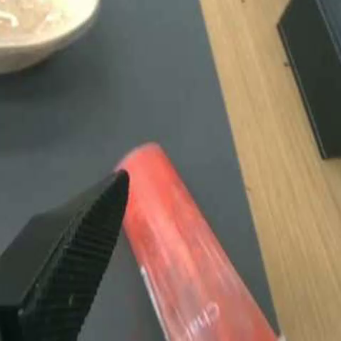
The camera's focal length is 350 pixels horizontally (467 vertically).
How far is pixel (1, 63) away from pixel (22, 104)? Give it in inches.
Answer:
1.6
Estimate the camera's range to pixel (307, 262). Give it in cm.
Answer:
40.6
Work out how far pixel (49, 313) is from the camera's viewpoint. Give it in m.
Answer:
0.088
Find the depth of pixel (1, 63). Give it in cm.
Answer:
34.1
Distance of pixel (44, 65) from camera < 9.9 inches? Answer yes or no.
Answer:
No
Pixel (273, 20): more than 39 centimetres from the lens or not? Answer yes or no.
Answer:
Yes
